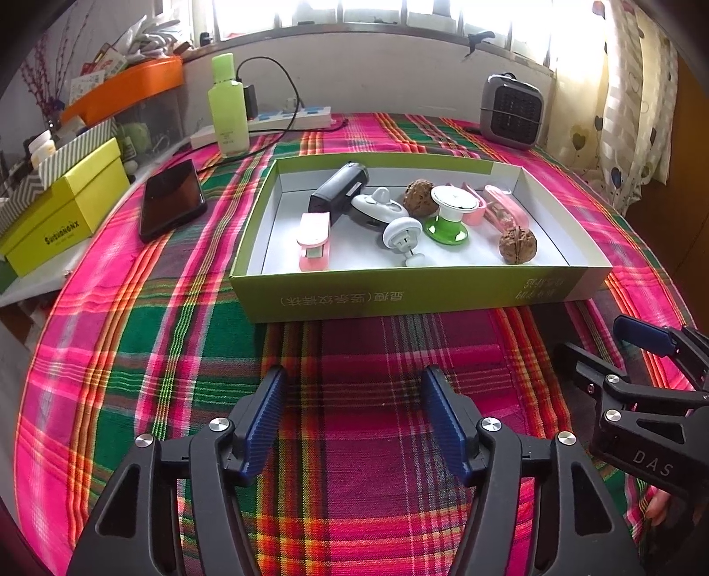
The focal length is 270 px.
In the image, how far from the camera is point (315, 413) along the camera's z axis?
113 millimetres

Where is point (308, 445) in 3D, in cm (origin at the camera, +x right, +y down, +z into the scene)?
(-1.9, 6.1, 10.4)

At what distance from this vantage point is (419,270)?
0.121 m

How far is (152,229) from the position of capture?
195 mm

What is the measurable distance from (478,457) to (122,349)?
19.9cm

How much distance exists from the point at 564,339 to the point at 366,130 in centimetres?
38.7

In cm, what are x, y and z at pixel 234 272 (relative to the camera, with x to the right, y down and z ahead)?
(-5.6, -1.3, 11.8)

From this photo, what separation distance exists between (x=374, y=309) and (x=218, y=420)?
0.301 ft

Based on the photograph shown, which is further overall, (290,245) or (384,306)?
(290,245)

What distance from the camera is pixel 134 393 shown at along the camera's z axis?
0.367 ft

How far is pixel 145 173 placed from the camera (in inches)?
13.25

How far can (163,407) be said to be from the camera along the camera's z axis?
110mm

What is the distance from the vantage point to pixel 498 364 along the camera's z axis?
12.6 cm

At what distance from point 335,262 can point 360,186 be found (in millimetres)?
74

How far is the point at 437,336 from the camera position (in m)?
0.139

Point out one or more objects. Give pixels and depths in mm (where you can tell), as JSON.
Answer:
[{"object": "orange tray", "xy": [128, 87]}, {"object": "grey heater", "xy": [510, 110], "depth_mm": 323}, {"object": "black phone", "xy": [170, 200], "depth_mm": 224}, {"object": "green-and-white stand", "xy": [448, 217], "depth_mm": 171}, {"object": "shallow green-and-white box", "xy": [412, 295], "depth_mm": 134}, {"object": "green bottle", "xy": [228, 107], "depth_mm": 261}]

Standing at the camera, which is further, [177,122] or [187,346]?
[177,122]

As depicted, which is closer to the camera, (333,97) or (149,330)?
(149,330)
